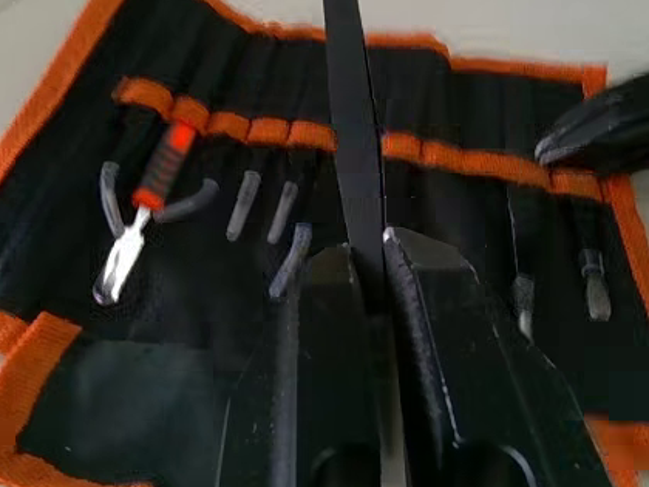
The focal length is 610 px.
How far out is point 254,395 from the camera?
0.065m

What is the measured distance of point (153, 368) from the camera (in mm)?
156

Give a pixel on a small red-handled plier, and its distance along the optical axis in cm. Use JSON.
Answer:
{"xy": [147, 206], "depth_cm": 18.4}

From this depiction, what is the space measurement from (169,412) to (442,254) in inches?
3.67

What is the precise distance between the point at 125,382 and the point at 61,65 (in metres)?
0.113

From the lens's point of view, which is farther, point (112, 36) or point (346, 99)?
point (112, 36)

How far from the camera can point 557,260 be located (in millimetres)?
189

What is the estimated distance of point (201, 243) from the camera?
0.183 metres

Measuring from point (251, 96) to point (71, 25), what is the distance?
71 millimetres

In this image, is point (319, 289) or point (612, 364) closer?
point (319, 289)

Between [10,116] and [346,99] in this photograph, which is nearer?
[346,99]

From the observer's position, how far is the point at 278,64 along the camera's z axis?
22.5 centimetres

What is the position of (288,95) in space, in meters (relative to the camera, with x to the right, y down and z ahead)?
(-0.013, -0.054, 0.217)

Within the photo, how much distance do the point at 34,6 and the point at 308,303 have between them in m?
0.205

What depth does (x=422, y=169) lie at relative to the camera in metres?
0.202

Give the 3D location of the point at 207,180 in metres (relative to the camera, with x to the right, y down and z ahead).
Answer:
(-0.037, -0.020, 0.193)

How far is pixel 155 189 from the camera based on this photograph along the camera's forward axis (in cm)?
18.8

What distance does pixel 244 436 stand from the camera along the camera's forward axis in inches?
2.41
